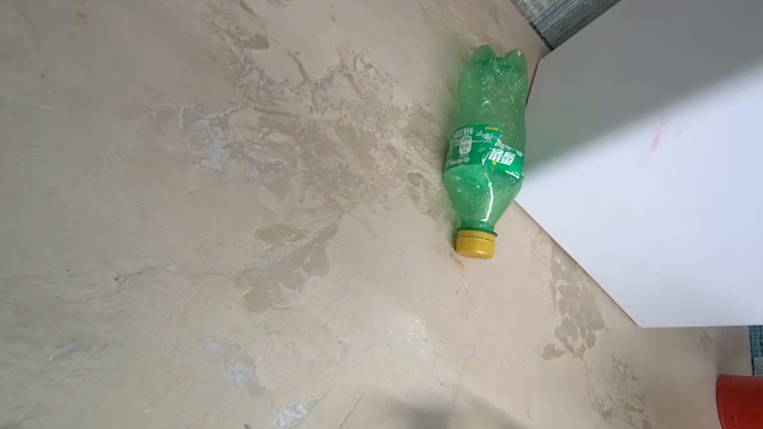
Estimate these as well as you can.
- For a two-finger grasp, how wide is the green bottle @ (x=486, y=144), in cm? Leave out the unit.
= 5.9
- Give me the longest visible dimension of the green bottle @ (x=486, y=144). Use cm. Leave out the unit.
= 15.0
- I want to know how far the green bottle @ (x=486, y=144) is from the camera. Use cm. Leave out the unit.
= 31.1
